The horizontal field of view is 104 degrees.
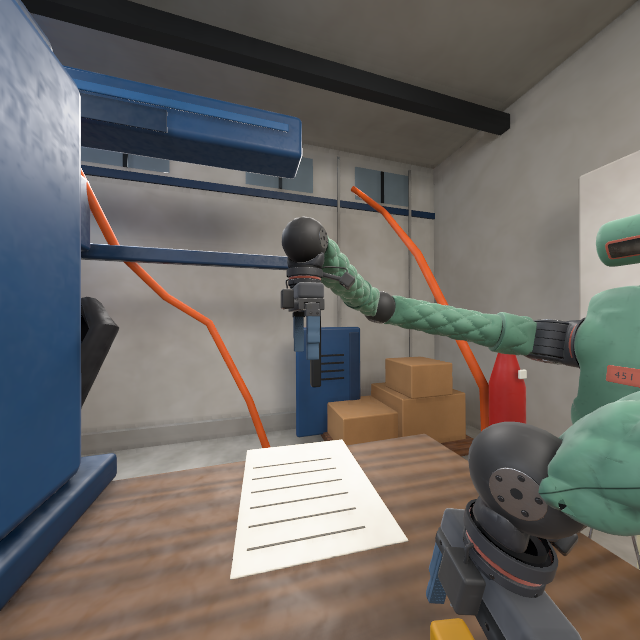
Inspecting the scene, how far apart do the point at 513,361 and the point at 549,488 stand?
4.862 ft

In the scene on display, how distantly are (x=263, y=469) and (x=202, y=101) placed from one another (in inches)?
77.54

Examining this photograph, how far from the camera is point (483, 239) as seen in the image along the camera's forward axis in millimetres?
2714

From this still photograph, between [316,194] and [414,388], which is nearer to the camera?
[414,388]

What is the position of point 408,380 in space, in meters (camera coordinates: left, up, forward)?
(-0.794, -0.543, 2.245)

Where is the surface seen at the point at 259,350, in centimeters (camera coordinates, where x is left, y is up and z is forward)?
(67.5, -34.0, 279.3)

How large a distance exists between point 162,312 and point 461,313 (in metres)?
2.677

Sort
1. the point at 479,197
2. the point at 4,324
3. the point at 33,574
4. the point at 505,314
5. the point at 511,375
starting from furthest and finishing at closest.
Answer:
the point at 479,197 > the point at 511,375 > the point at 505,314 > the point at 33,574 > the point at 4,324

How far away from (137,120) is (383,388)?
107.28 inches

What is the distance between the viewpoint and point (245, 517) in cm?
46.2

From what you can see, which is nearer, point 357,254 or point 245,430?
point 245,430

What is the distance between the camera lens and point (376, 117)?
2.568 m

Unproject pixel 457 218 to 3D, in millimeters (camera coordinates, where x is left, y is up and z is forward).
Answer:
(-1676, 1237, 3050)

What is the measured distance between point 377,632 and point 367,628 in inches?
0.46

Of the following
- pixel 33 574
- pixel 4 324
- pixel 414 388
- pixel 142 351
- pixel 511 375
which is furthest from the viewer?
pixel 142 351

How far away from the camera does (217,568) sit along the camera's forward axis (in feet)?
1.213

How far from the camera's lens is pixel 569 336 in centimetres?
71.5

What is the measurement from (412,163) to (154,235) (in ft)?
10.647

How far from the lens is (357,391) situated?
2639 millimetres

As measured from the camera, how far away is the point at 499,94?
7.585ft

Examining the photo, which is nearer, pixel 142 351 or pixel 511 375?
pixel 511 375

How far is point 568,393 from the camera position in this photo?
1.997 m

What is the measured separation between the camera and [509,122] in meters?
2.431
